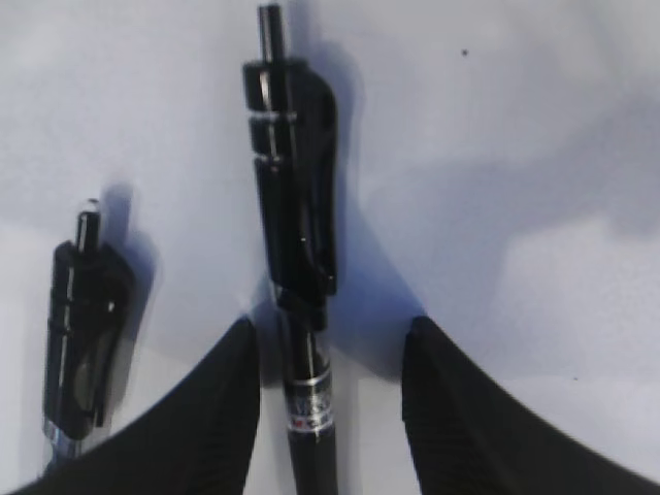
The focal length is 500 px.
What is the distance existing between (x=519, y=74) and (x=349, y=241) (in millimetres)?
46

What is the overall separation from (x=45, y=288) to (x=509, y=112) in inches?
4.14

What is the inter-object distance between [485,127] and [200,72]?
5.5cm

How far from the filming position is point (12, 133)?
9.9 cm

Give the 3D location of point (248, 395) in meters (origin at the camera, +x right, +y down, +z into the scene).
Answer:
(-0.017, 0.035, 0.105)

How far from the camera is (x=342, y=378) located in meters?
0.125

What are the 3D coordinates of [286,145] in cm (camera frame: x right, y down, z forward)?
(-0.8, -1.5, 9.0)

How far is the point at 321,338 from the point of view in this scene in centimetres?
10.9

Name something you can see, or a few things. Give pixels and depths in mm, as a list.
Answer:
- pen (299, 237): 98 mm

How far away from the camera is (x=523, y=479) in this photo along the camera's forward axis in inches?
2.42

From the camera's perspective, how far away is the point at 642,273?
0.112m

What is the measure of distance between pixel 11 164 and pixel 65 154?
0.45 inches

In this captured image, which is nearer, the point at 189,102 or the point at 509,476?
the point at 509,476

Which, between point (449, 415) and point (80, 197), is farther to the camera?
point (80, 197)

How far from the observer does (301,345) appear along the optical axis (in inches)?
4.24

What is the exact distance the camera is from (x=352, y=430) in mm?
132

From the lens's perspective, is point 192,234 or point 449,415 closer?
point 449,415

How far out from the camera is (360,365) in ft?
0.405
